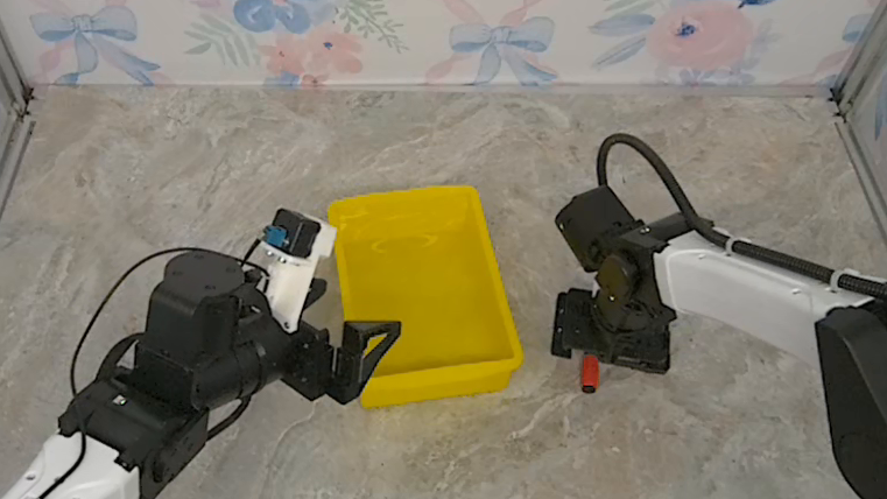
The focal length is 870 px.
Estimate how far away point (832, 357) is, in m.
0.520
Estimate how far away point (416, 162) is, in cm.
114.8
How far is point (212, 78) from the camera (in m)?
1.242
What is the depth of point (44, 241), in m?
1.073
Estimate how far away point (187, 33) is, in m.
1.188
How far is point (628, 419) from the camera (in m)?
0.925
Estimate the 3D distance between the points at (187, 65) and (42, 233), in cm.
30.9
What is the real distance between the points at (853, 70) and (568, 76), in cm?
38.9
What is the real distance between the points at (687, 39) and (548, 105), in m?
0.209
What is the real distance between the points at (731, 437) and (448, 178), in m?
0.448
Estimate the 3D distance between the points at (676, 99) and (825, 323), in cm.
74.3
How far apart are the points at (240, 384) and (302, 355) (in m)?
0.057
